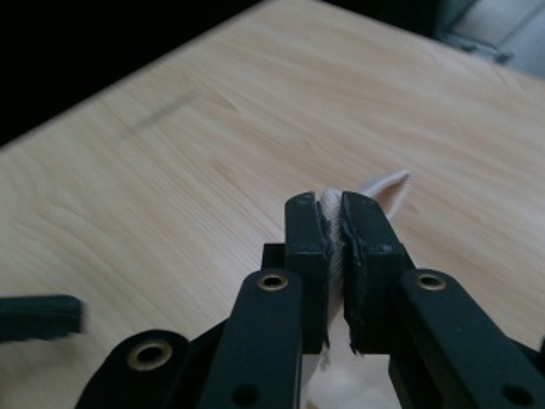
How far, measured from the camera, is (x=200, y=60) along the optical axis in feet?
1.255

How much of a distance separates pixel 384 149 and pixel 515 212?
0.323 feet

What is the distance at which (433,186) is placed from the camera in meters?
0.248

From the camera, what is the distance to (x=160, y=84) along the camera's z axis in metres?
0.365

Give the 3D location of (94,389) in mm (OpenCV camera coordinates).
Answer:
(-24, 25, 52)

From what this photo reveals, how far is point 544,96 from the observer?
286 millimetres

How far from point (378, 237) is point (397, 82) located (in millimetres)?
281

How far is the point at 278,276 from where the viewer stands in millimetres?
72

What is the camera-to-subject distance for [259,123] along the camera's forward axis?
0.312 meters

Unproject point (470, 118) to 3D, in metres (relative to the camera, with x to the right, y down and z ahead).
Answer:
(0.158, -0.068, 0.282)

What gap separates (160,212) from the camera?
0.878 feet

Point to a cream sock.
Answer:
(382, 191)

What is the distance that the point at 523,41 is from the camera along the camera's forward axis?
148.5 cm

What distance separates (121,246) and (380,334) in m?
0.218

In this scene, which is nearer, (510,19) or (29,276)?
(29,276)

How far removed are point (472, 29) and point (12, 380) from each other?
192.1 centimetres

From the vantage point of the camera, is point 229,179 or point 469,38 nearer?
point 229,179

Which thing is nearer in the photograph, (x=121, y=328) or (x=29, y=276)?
(x=121, y=328)
